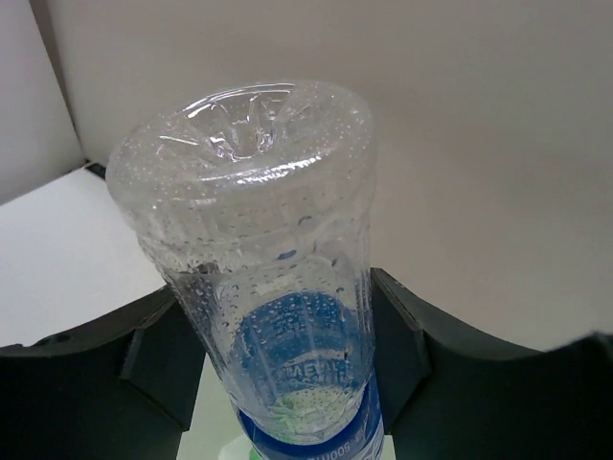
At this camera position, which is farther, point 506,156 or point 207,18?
point 207,18

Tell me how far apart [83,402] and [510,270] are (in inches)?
18.86

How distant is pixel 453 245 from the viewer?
47.1 cm

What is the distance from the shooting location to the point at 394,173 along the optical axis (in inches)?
17.94

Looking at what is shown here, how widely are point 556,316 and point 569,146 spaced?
222 millimetres

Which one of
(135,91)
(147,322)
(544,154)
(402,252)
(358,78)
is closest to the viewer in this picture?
(147,322)

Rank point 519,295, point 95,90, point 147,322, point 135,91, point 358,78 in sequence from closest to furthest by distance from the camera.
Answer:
point 147,322
point 358,78
point 519,295
point 135,91
point 95,90

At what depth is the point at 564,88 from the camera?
317mm

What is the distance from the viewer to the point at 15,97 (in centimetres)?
69.5

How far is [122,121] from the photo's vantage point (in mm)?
701

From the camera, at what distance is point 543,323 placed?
0.466 meters

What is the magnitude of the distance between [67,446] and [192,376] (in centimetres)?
5.8

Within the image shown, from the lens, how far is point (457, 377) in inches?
2.42

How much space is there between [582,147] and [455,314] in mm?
280

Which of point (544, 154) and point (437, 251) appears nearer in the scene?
point (544, 154)

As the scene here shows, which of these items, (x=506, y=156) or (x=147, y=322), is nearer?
(x=147, y=322)

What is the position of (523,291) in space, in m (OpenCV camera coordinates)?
(0.266, 0.069, 0.456)

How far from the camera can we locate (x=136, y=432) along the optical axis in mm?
82

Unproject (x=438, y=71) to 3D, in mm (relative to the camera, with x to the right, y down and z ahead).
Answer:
(128, -160, 362)

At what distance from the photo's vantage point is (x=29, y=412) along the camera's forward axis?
55 mm

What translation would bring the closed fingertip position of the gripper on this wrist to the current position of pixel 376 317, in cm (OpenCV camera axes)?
(3.0, 1.2, -2.1)

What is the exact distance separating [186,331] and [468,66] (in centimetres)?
35.2

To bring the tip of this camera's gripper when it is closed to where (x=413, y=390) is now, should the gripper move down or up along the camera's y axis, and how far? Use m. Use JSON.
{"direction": "down", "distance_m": 0.019}

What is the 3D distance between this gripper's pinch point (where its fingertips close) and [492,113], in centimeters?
30.9

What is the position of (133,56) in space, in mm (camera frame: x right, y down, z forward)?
(-274, -284, 588)

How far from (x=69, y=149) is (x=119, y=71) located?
0.299 meters

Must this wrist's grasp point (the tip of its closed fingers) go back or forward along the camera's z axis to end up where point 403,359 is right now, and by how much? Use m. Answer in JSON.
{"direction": "back", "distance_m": 0.055}
